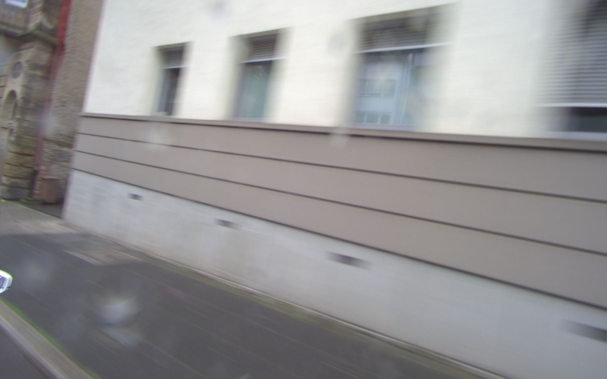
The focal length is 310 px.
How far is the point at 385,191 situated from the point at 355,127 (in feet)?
3.61

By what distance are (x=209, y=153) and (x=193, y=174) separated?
47 centimetres

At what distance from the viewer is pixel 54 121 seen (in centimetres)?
1086

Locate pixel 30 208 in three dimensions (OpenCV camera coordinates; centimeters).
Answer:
(-811, 30, 920)

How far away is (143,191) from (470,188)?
222 inches

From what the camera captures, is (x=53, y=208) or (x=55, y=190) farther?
(x=55, y=190)

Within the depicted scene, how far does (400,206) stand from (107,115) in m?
6.64

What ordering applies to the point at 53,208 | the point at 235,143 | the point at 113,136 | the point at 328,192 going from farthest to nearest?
the point at 53,208
the point at 113,136
the point at 235,143
the point at 328,192

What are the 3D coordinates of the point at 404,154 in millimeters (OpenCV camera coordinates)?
(1131, -471, 3532)

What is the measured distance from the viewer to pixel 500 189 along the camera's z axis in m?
3.05

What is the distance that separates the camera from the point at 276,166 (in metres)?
4.43

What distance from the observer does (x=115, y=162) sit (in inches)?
259

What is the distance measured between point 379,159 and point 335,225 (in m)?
0.93

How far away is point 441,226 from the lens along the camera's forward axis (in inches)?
128

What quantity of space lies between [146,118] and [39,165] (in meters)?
7.54

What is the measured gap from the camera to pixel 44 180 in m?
10.5

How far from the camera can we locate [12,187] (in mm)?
10149

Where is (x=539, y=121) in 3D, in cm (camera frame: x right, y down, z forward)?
(223, -70, 296)

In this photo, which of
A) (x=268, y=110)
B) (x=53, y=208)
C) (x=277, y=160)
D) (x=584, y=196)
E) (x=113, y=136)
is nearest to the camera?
(x=584, y=196)

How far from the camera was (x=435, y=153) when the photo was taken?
337 centimetres

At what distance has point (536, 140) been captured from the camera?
2.91 meters

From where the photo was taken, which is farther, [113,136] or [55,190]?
[55,190]

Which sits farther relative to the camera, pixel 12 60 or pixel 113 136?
pixel 12 60
